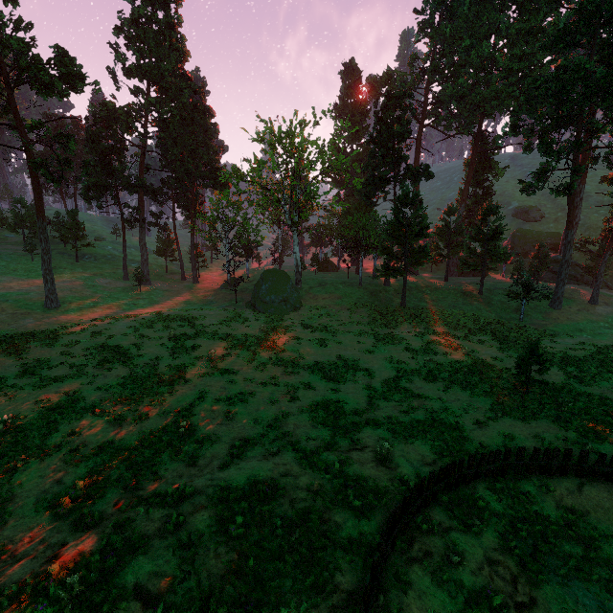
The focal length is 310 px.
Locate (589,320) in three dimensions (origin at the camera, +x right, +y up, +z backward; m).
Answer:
(30.73, -1.51, -33.28)

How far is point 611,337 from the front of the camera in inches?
1147

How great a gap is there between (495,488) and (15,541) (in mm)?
16198

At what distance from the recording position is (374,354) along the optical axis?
25703 millimetres

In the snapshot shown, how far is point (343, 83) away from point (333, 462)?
71.7m

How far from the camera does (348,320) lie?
35219 mm

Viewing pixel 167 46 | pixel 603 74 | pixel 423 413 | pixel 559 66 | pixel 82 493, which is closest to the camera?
pixel 82 493

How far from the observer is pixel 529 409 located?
57.4ft

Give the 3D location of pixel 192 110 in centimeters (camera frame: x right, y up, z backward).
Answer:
(-1622, 2800, -4381)

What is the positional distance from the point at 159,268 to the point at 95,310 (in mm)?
25999

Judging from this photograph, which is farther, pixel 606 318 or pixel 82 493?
pixel 606 318

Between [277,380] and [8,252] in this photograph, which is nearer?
[277,380]

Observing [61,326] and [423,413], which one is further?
[61,326]

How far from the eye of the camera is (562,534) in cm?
1092

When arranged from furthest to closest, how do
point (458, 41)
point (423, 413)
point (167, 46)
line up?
1. point (458, 41)
2. point (167, 46)
3. point (423, 413)

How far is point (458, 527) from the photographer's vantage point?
10117 mm

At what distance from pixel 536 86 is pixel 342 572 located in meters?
47.1

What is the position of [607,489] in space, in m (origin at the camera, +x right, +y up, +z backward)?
(11.87, -7.23, -12.08)

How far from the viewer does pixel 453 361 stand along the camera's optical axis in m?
24.2

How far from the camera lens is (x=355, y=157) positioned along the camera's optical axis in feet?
203

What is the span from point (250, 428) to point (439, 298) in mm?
33067

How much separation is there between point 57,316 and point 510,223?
8395 cm

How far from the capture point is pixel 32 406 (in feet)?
52.5
